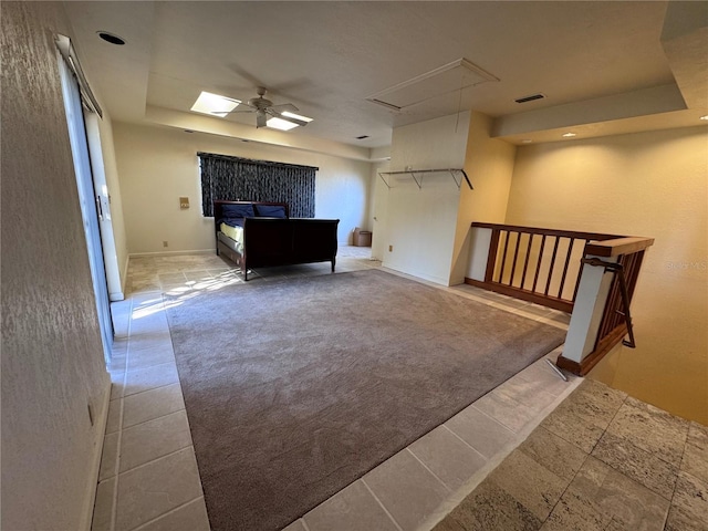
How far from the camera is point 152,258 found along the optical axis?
16.7ft

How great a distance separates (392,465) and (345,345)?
3.63 ft

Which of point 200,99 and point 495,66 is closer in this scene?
point 495,66

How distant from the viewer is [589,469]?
135 centimetres

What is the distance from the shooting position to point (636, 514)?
1.17 m

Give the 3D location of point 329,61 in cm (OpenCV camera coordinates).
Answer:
(-23, -192, 270)

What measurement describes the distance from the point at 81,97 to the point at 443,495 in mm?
3460

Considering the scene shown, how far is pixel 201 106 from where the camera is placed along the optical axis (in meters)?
4.36

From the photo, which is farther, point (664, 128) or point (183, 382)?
point (664, 128)

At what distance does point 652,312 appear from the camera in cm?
346

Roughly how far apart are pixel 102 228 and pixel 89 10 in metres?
1.79

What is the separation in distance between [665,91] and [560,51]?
4.64ft

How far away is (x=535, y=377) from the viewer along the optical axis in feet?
6.75

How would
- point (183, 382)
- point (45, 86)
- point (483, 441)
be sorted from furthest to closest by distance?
1. point (183, 382)
2. point (483, 441)
3. point (45, 86)

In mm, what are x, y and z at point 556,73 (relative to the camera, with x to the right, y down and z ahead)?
(1901, -1797, 2688)

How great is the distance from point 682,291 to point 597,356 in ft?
6.83

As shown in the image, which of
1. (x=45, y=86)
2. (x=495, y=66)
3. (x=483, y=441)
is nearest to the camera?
(x=45, y=86)

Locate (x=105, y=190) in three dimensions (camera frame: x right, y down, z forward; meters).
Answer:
(-2.45, -0.74, 2.83)

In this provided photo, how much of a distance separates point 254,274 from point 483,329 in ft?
10.6

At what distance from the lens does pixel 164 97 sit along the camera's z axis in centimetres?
398

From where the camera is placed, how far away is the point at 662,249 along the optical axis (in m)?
3.35

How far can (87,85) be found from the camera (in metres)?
2.30

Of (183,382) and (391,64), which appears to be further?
(391,64)
